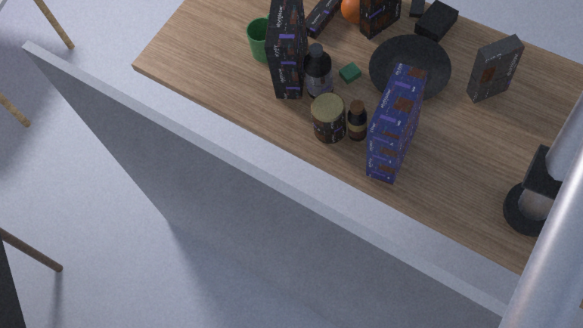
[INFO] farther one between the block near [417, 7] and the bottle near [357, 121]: the block
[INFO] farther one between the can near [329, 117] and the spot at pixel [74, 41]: the spot at pixel [74, 41]
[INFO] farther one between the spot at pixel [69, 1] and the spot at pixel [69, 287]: the spot at pixel [69, 1]
